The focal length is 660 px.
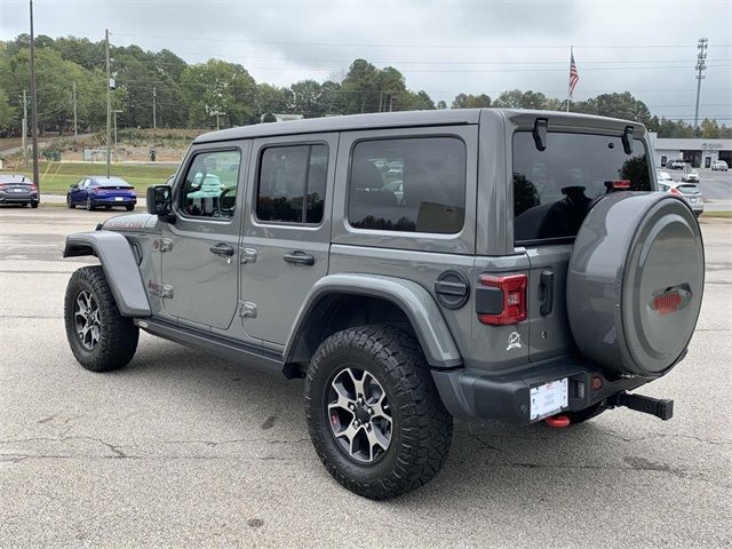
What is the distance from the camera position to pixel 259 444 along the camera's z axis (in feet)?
13.3

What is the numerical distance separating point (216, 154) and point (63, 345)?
295cm

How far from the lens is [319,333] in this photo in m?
3.76

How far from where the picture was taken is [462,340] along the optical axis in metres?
3.01

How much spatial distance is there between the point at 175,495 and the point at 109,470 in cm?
53

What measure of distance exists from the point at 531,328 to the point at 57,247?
1302cm

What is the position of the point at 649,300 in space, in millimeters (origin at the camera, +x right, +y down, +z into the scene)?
(1325, 120, 3078)

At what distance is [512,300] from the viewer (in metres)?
2.94

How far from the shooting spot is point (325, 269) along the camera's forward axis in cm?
363

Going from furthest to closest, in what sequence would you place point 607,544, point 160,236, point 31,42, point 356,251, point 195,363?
point 31,42 > point 195,363 > point 160,236 > point 356,251 > point 607,544

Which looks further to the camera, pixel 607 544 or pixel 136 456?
pixel 136 456

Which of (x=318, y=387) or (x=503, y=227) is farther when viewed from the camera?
(x=318, y=387)

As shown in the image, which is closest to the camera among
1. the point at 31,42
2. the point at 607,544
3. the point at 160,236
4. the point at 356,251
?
the point at 607,544

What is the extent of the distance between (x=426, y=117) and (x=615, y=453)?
92.4 inches

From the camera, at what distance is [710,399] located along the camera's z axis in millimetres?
4945

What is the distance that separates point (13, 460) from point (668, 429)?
13.4 feet

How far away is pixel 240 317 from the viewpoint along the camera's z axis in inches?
166

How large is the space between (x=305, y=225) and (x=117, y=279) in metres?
2.01

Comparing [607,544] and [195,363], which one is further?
[195,363]

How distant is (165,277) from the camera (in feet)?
16.0

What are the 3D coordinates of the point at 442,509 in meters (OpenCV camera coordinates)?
(0.38, 1.16, 3.26)

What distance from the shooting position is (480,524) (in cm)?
312

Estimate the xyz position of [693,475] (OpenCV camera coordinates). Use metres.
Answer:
(1.84, 1.13, 3.69)
